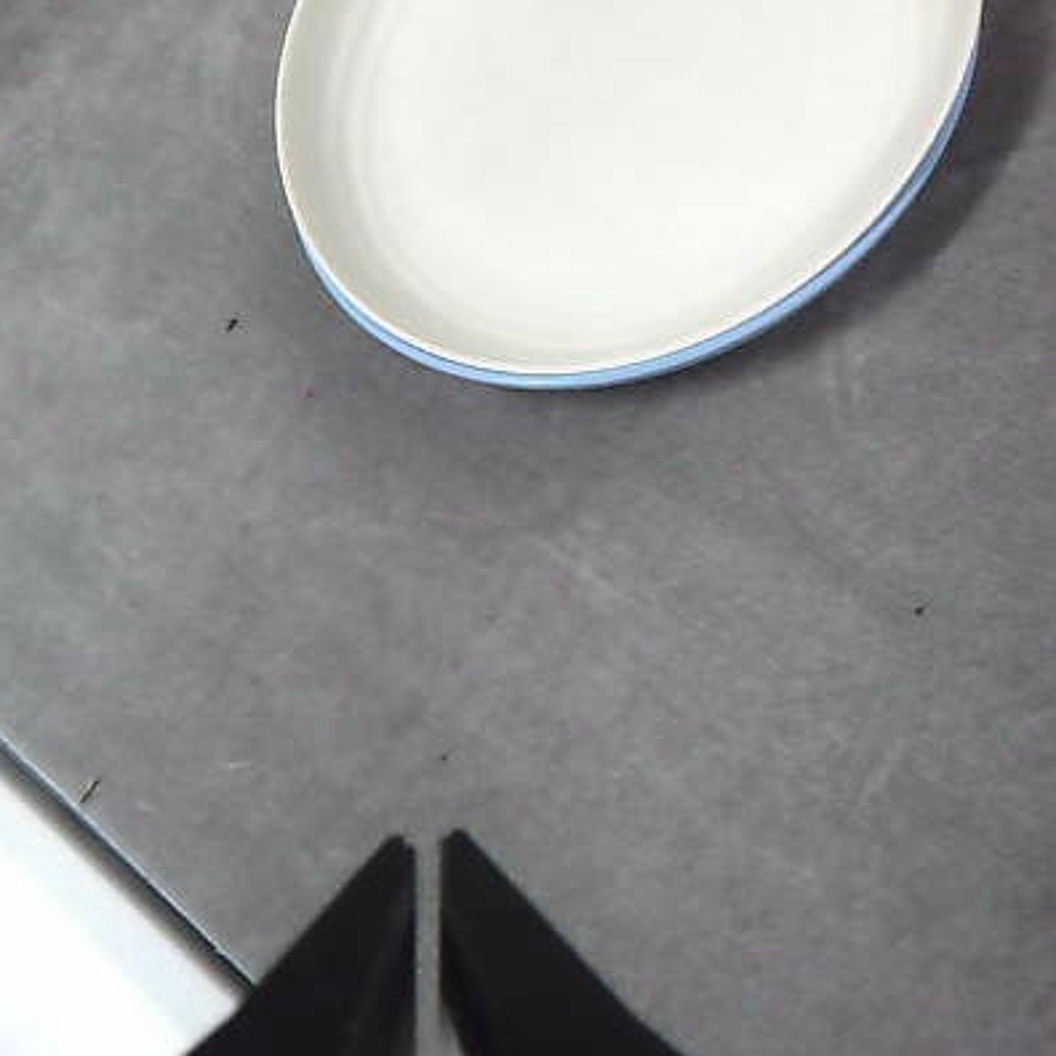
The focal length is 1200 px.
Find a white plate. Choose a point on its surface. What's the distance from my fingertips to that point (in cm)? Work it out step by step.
Where the fingertips would meet: pixel (431, 874), depth ≈ 12.3 cm
White plate: pixel (574, 169), depth ≈ 36.3 cm
Forward = object depth - fingertip depth = 36.3 - 12.3 = 24.0 cm
Right of the fingertips ≈ 4.5 cm
Down from the fingertips ≈ -15.5 cm
Distance = √(forward² + right² + down²) = √(24.0² + 4.5² + (-15.5)²) = 28.9 cm
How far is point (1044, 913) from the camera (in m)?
0.27
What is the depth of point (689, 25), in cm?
36.3
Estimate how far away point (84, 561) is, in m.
0.39
